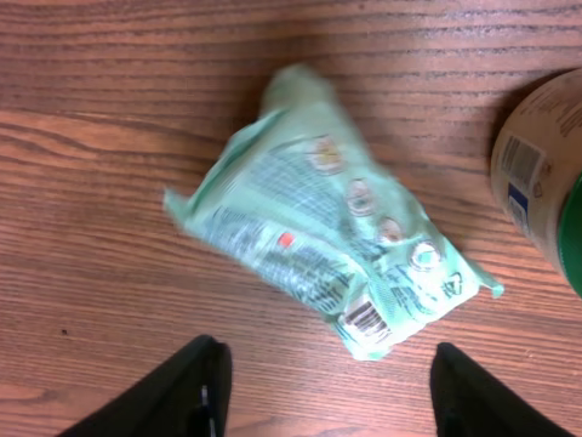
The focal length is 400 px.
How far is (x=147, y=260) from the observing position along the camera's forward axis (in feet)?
0.648

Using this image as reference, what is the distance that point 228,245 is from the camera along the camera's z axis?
0.458 feet

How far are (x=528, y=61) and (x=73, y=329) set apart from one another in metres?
0.251

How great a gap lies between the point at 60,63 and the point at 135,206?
2.51 inches

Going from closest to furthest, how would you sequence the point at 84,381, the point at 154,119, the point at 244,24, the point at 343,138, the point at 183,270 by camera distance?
the point at 343,138
the point at 244,24
the point at 154,119
the point at 183,270
the point at 84,381

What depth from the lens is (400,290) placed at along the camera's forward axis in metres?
0.133

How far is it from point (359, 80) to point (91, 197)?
0.426ft

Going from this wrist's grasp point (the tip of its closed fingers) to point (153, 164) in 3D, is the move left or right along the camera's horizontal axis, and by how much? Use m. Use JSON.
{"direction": "left", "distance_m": 0.067}

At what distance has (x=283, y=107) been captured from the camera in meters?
0.128

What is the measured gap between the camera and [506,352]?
188 mm

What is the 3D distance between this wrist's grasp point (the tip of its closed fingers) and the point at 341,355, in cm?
11.7

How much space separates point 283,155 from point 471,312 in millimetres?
124

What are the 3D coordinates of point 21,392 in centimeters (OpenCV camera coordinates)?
(-16.1, 10.4, 25.1)

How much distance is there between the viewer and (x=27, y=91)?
172 millimetres

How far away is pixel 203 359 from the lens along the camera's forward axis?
0.266ft

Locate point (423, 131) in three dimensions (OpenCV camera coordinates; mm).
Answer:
(53, -35, 152)

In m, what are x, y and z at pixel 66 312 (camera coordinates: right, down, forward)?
(-0.118, 0.050, 0.219)

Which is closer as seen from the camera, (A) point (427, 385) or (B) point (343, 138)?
(B) point (343, 138)

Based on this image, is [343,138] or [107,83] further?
[107,83]

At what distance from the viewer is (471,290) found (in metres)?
0.135

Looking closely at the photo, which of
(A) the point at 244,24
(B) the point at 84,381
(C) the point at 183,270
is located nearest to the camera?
(A) the point at 244,24

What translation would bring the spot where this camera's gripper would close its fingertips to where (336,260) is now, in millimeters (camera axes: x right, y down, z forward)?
(7, -20, 36)

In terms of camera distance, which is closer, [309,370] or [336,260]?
[336,260]

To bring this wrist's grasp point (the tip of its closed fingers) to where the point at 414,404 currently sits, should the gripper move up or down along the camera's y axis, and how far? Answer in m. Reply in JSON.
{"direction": "down", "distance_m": 0.069}

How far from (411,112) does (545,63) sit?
51mm

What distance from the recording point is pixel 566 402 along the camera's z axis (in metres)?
0.196

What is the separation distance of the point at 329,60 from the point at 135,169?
0.313 ft
